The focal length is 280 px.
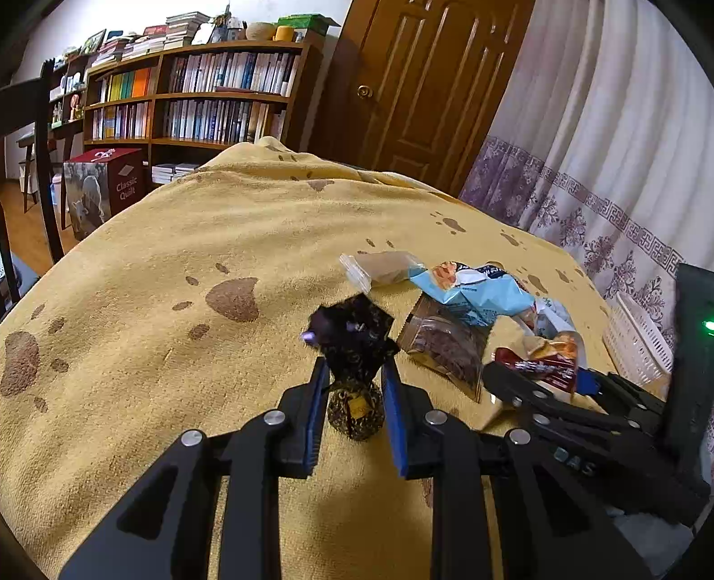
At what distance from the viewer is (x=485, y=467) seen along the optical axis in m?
0.06

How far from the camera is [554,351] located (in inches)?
6.03

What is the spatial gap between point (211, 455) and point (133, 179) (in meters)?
1.62

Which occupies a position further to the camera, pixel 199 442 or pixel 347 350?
pixel 347 350

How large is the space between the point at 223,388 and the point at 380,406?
81 mm

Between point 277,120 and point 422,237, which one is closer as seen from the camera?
point 422,237

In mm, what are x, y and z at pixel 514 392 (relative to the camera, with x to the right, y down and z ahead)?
(85, 55, 124)

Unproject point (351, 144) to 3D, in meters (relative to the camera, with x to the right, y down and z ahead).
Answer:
(-0.026, -0.723, 1.242)

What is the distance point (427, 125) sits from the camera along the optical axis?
114.5 cm

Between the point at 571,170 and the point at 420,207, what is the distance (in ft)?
2.02

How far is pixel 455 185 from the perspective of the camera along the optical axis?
130.0 centimetres

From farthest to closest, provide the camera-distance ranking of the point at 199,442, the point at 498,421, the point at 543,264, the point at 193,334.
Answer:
1. the point at 543,264
2. the point at 498,421
3. the point at 193,334
4. the point at 199,442

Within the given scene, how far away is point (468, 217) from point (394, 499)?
18.68 inches

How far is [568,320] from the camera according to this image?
7.59 inches

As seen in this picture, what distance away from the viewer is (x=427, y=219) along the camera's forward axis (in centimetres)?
39.6

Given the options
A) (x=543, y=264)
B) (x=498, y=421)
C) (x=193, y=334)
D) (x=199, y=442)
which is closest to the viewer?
(x=199, y=442)

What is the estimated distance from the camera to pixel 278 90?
950mm

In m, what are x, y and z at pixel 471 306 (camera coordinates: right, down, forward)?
(0.088, 0.013, 0.199)

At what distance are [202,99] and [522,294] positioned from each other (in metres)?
1.51

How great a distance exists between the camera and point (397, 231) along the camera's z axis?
0.33 meters

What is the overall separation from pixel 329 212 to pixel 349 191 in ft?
0.24

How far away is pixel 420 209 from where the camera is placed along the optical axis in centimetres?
42.2
